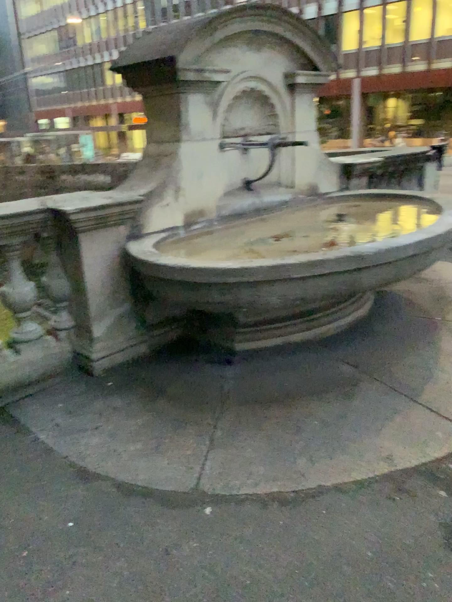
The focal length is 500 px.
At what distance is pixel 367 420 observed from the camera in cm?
254

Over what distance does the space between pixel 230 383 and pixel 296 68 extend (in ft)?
8.69

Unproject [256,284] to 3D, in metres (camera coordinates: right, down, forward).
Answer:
(0.16, -0.05, 2.58)

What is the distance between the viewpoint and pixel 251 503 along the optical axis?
2.04 m

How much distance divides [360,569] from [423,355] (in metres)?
1.81

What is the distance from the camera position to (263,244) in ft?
13.3

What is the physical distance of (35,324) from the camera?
10.0ft

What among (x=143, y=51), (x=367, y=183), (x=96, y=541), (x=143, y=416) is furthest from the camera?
(x=367, y=183)

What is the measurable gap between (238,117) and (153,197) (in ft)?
3.37

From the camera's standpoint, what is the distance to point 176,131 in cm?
340

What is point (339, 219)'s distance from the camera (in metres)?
4.63

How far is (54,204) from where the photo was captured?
2840mm

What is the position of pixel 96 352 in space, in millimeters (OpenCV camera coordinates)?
(-804, 366, 3139)

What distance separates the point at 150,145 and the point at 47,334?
58.1 inches

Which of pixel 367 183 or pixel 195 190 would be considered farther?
pixel 367 183

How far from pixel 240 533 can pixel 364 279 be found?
154cm

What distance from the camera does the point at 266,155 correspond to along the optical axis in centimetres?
411

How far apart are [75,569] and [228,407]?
3.83 feet

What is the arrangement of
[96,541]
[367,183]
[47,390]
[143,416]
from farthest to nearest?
[367,183] > [47,390] > [143,416] > [96,541]

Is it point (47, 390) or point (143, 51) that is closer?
point (47, 390)

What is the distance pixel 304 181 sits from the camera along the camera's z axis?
4.39 metres

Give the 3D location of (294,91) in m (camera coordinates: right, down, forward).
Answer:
(0.57, -1.66, 4.09)

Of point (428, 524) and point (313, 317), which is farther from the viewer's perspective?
point (313, 317)
